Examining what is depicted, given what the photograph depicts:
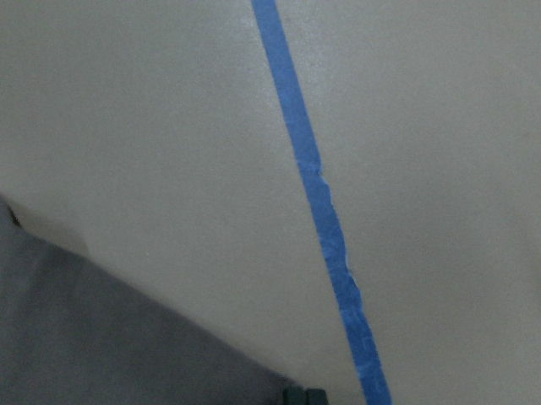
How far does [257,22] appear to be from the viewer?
0.174m

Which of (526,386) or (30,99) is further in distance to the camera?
(30,99)

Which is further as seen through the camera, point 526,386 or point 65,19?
point 65,19

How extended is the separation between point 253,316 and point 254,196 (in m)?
0.050

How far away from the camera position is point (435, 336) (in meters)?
0.156

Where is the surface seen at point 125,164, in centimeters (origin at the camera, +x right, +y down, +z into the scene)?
(-6.3, -1.6, 16.9)

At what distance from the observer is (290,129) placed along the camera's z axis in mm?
168

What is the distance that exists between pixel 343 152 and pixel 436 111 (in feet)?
0.142

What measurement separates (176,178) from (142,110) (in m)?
0.034

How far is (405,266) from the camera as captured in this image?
16.0 cm

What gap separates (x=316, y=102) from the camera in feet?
0.553

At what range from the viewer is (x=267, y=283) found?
161mm

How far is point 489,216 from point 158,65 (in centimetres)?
15.5

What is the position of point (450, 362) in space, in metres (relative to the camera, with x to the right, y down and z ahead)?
(0.071, 0.064, 0.155)

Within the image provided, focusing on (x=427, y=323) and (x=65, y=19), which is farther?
(x=65, y=19)

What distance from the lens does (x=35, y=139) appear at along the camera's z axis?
0.172 metres

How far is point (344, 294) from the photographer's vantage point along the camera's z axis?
0.523 ft

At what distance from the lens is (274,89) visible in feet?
0.558

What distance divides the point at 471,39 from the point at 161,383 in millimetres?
194

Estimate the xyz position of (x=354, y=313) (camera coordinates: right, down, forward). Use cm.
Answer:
(3.4, 4.6, 15.8)
